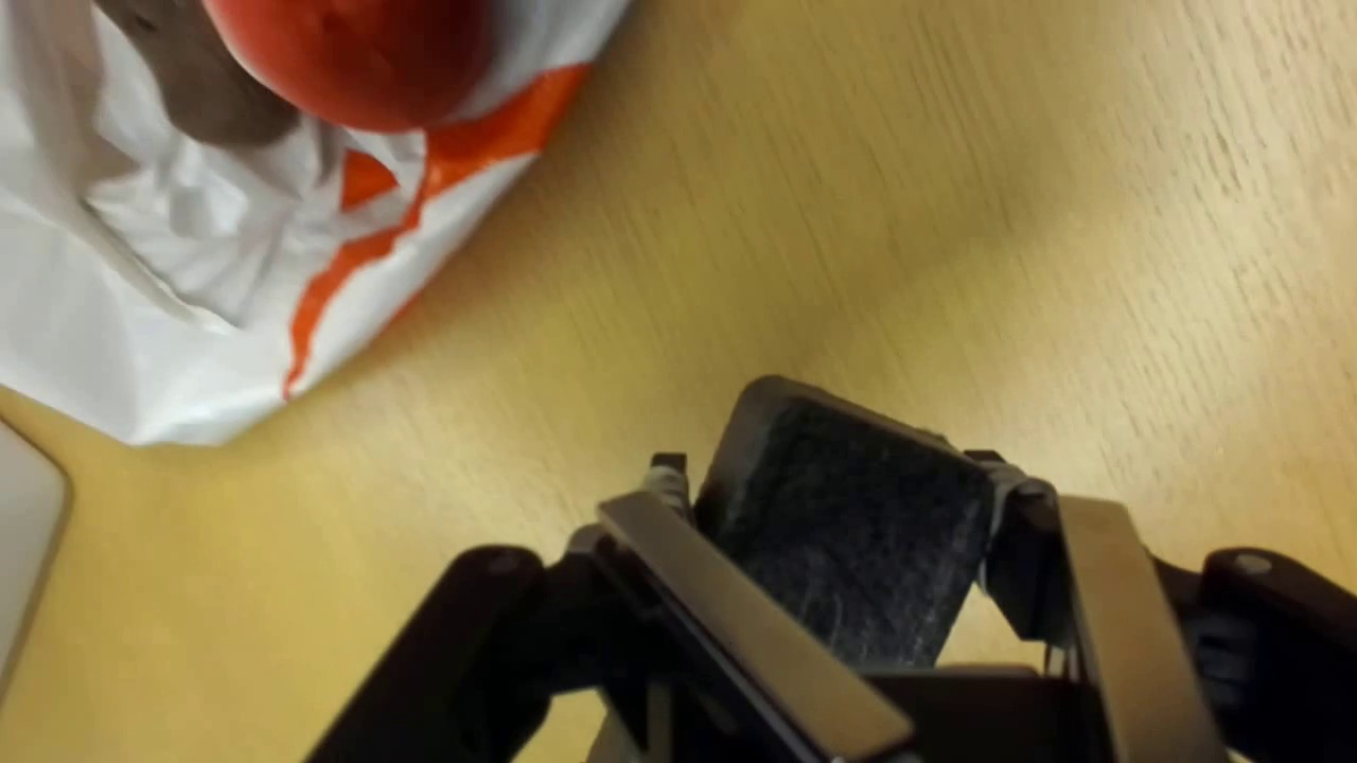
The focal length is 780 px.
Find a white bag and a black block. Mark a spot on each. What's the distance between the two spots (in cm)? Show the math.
White bag: at (118, 334), depth ≈ 31.7 cm
Black block: at (859, 519), depth ≈ 13.9 cm
Offset in the image plane ≈ 26.5 cm
Depth offset = 31.7 - 13.9 = 17.8 cm
Total distance = √(offset in the image plane² + depth offset²) = √(26.5² + 17.8²) = 31.9 cm
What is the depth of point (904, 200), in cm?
25.6
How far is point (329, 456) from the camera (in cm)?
34.1
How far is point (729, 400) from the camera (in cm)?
28.7
